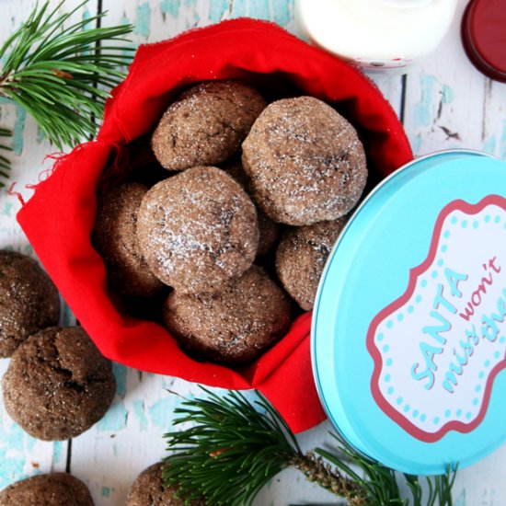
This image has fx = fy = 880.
[request] If I'm looking through this camera, how far away is the chocolate crinkle cookie located at column 304, row 162? Roughly is fine.
[reply] 417 millimetres
[request] What's the z-distance of the red fabric napkin located at column 139, row 118 from the camera? Roughly is fine.
[reply] 455 millimetres
[request] What would you say the width of the chocolate crinkle cookie located at column 304, row 162 is? Roughly is fine.
[reply] 63 millimetres
[request] what's the real distance the cookie in basket located at column 230, row 319 to the chocolate crinkle cookie located at column 304, row 162
Roughly is fine.
[reply] 89 millimetres
[request] So how long's the cookie in basket located at column 230, row 319? Roughly is fine.
[reply] 63 millimetres
